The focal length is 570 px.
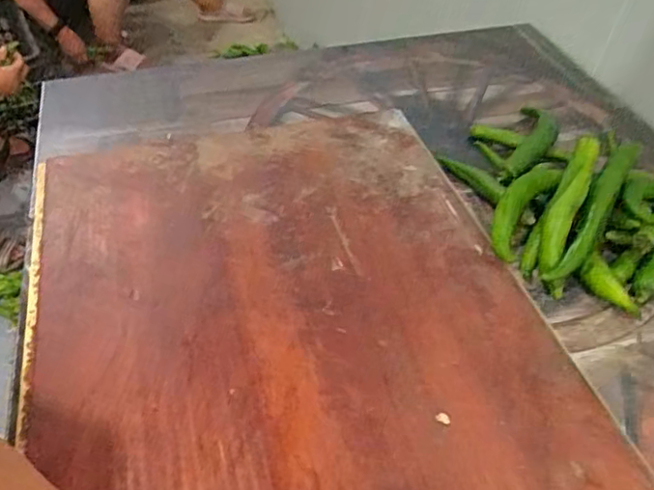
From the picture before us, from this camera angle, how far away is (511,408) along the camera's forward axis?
1.375 feet

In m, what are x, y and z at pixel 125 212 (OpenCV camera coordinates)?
(-0.191, -0.031, 0.529)

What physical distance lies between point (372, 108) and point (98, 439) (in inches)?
19.18

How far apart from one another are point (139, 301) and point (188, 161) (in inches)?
7.52

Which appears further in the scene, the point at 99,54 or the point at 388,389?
the point at 99,54

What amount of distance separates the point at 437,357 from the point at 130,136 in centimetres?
41.5

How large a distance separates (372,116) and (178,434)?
44.0 cm

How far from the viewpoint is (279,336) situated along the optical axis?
450 millimetres

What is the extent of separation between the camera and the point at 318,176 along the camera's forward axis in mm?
590

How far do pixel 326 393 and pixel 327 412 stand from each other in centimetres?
1.5

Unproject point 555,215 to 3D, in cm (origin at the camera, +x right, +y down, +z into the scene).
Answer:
(20.7, -2.7, 52.4)

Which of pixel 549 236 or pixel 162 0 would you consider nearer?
pixel 549 236

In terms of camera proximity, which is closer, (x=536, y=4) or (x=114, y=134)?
(x=114, y=134)

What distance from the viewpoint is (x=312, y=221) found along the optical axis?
1.785ft

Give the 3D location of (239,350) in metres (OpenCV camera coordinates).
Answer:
(-0.068, 0.082, 0.435)

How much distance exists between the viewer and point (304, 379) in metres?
0.421

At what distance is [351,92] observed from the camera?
0.736 metres

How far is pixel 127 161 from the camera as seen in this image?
0.588 meters

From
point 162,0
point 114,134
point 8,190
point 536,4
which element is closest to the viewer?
point 114,134

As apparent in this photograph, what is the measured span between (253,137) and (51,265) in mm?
257

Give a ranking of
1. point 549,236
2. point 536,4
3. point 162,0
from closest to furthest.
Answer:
point 549,236 → point 536,4 → point 162,0

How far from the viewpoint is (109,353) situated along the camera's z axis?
16.82 inches

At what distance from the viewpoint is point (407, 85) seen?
76.7 cm
